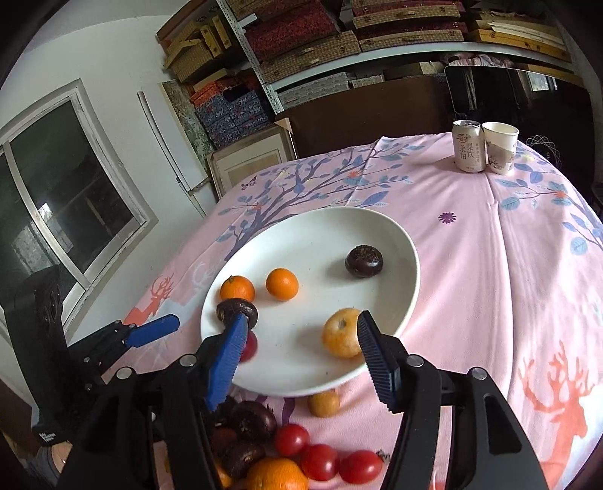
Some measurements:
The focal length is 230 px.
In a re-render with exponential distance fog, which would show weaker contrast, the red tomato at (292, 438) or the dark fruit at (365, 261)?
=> the dark fruit
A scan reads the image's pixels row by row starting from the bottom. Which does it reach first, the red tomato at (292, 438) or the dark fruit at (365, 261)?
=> the red tomato
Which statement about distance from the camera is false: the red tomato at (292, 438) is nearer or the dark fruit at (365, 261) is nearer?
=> the dark fruit is nearer
